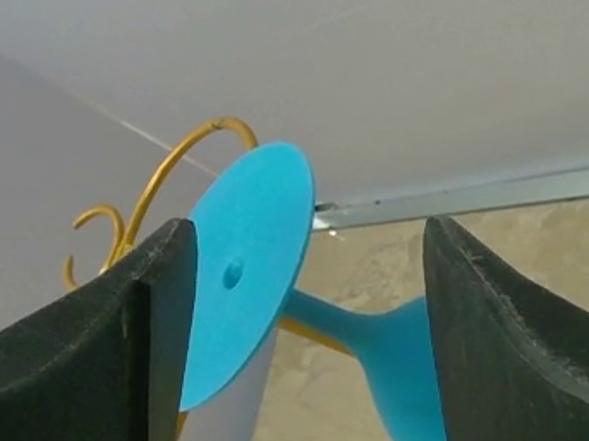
[request] Please report the distance between the lens and pixel (163,134).
[reply] 670 millimetres
[request] Please report the distance between the lens and pixel (122,132).
[reply] 670 millimetres
[request] Please report the distance between the lens and pixel (160,285).
[reply] 115 millimetres
